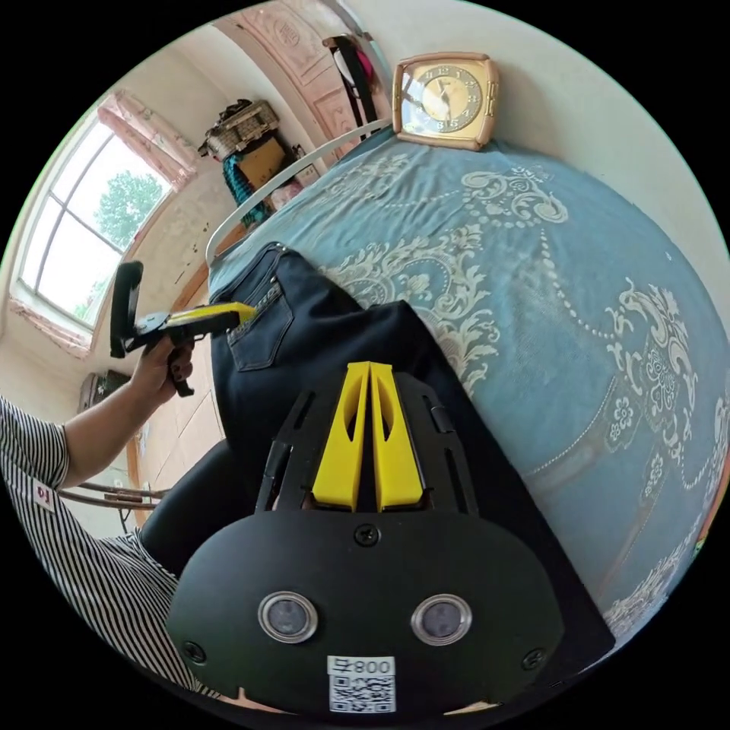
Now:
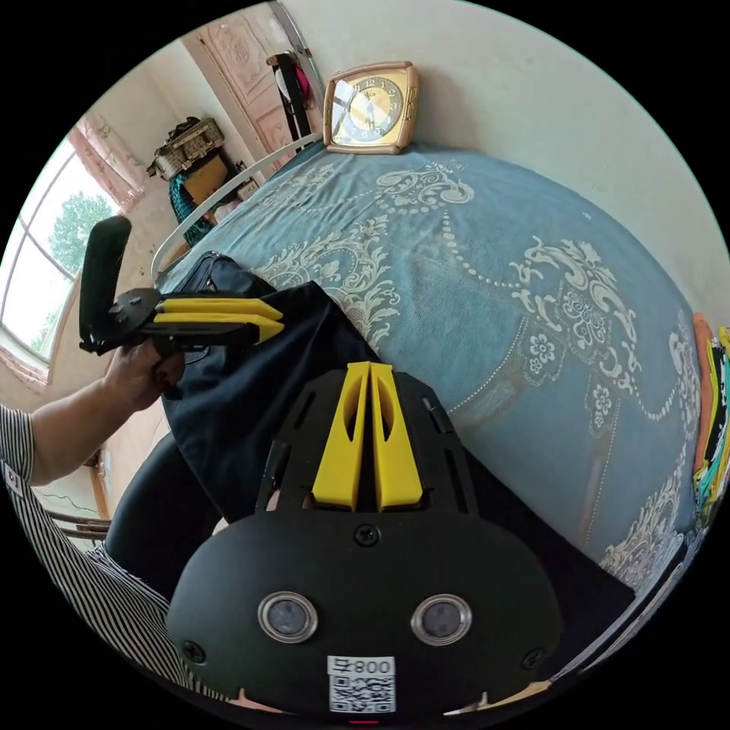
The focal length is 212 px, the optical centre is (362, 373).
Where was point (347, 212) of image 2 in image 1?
[434, 214]
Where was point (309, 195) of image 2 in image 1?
[384, 187]
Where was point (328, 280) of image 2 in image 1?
[418, 298]
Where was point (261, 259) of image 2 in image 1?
[335, 258]
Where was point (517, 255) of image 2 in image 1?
[612, 298]
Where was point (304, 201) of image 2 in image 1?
[380, 193]
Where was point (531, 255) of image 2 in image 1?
[625, 300]
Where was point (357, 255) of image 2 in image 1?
[449, 271]
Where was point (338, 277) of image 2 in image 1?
[429, 295]
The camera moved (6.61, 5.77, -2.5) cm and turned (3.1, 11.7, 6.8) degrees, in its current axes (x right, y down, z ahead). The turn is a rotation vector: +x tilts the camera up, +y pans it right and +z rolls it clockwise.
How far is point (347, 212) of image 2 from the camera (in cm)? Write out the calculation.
Same point in image 1: (434, 214)
Lens distortion: too large to triangulate
Estimated depth ~ 40.9 cm
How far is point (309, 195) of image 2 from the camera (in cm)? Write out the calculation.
Same point in image 1: (384, 187)
Lens distortion: too large to triangulate
Estimated depth ~ 48.7 cm
